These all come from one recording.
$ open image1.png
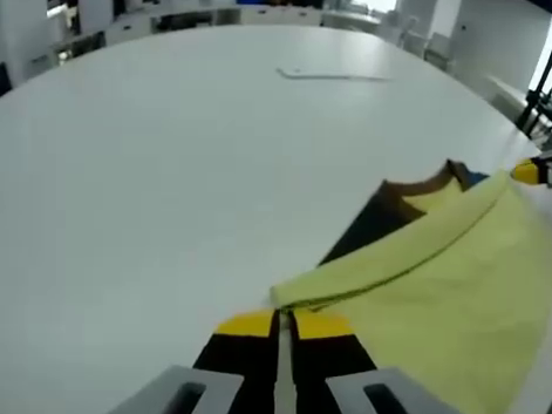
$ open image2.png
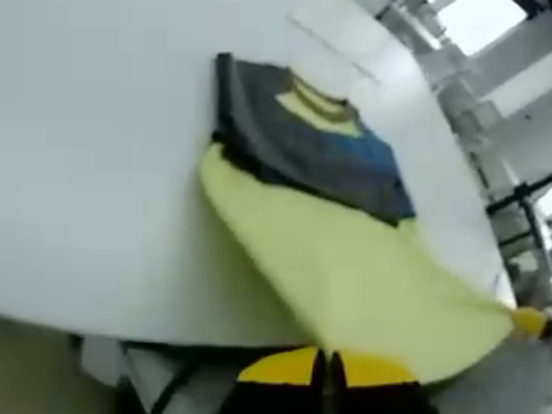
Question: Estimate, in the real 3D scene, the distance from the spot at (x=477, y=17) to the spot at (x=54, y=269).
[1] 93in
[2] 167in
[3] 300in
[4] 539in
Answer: 3

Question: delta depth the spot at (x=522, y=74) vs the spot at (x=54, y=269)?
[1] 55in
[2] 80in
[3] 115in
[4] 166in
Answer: 3

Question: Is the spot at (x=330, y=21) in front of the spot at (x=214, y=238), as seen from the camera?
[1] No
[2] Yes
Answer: 1

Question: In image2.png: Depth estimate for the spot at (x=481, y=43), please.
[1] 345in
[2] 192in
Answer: 2

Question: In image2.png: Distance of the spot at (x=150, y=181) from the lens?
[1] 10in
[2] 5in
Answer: 1

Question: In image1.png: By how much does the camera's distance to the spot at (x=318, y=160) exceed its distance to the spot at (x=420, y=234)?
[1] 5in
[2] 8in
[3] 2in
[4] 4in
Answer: 3

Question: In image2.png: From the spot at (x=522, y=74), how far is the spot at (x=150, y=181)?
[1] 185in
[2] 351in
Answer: 1

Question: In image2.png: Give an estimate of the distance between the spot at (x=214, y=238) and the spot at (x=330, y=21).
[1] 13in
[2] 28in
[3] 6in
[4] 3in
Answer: 2

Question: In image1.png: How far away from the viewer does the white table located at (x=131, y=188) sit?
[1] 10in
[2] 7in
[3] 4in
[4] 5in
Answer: 2

